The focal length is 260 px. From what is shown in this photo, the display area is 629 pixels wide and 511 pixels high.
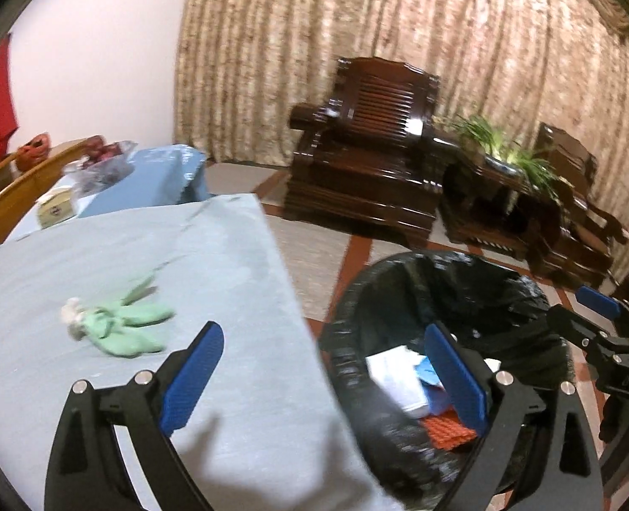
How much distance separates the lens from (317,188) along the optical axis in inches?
50.10

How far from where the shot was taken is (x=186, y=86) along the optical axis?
5.962 ft

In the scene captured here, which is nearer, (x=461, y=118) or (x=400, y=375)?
(x=400, y=375)

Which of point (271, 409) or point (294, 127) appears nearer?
point (271, 409)

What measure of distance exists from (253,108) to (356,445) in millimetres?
2259

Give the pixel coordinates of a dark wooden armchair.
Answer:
[365, 155]

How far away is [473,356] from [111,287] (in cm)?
41.0

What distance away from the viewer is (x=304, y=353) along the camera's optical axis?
0.234 m

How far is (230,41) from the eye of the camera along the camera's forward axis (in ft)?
4.999

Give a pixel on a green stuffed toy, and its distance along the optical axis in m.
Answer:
[119,326], 0.227 m

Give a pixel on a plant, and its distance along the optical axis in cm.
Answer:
(527,163), 110.8 cm

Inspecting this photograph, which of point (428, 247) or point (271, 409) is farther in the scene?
point (428, 247)

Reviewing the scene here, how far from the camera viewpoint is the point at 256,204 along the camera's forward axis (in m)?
0.486

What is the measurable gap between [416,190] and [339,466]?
1195 mm

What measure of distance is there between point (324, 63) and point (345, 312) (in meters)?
1.934

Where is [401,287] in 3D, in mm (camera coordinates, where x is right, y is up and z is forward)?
(125, -46, 359)

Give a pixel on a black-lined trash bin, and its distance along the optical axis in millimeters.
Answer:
(445, 282), 369 millimeters

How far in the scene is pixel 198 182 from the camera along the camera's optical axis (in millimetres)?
971

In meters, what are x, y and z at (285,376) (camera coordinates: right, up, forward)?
(-0.027, -0.111, 0.219)

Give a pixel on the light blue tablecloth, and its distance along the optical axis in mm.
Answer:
(204, 282), 319 mm

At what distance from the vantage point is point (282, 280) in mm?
312

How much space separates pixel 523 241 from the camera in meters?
1.300
